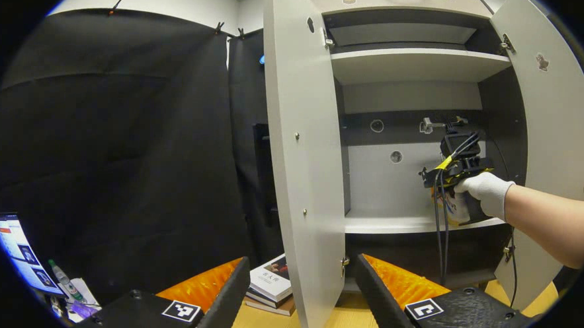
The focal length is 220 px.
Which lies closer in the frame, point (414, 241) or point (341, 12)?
point (341, 12)

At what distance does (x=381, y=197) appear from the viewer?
60.4cm

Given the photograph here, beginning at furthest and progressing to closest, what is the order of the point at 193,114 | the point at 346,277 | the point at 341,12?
the point at 193,114, the point at 346,277, the point at 341,12

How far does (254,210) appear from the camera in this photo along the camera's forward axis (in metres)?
0.94

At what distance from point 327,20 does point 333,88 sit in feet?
0.82

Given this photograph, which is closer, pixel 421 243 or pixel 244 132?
pixel 421 243

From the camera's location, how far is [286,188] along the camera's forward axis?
20.6 centimetres

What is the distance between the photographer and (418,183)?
557mm

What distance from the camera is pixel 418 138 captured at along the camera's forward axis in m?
0.54

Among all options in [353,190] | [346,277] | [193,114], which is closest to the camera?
[346,277]

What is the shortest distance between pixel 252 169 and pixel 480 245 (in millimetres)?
964

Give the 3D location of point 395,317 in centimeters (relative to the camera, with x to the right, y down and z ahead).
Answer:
(4.5, 7.9, 6.2)

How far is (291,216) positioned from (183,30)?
1019 millimetres

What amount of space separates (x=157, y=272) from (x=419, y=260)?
935 mm

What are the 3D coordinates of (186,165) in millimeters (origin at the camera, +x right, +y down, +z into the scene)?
(-423, 3, 770)

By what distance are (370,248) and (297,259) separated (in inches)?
19.58

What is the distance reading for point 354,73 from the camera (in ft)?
1.59

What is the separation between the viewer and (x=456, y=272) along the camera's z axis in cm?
36.4

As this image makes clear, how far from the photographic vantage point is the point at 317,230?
0.917 feet

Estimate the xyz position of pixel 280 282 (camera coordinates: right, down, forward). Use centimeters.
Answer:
(-3.9, 38.1, 51.5)

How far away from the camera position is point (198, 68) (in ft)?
2.60

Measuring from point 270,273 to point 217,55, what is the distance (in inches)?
42.64

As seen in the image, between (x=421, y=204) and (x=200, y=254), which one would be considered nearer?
(x=421, y=204)
